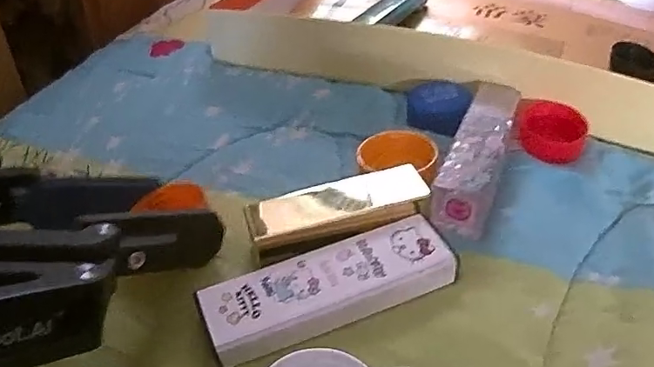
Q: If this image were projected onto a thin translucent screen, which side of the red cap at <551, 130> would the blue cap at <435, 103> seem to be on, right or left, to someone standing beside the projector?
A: Left
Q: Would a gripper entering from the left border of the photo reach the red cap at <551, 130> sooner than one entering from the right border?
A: No
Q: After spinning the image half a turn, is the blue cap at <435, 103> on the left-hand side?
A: Yes
